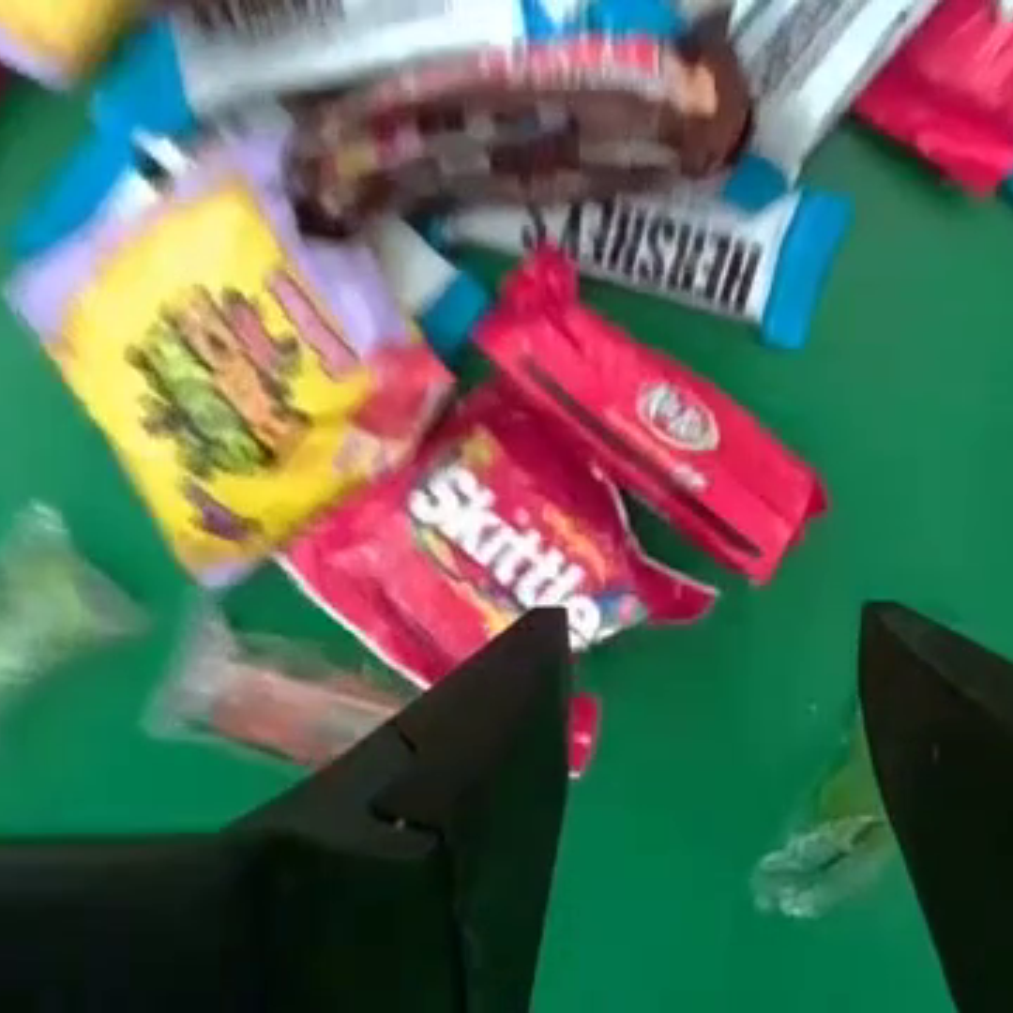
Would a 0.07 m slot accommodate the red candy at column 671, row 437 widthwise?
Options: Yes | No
Yes
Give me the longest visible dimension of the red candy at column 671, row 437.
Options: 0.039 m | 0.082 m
0.082 m
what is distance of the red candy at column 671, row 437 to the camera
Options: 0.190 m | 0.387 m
0.190 m
